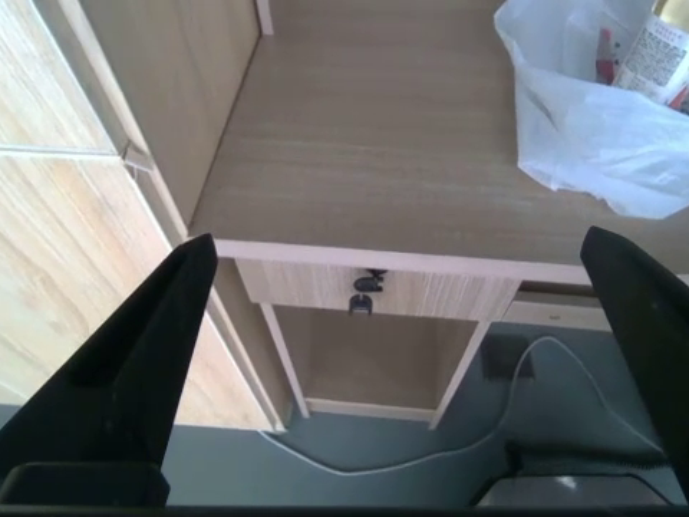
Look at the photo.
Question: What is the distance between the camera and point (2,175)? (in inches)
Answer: That's 14.0 inches.

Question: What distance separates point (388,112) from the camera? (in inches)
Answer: I'd say 20.2 inches.

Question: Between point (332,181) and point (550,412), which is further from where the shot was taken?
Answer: Probably point (550,412).

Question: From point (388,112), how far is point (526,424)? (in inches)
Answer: 30.0 inches

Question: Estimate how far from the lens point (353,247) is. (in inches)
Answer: The depth is 16.2 inches.

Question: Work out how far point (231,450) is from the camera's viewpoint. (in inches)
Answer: Somewhere near 38.2 inches.

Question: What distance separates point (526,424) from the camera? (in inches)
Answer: Depth: 38.9 inches.

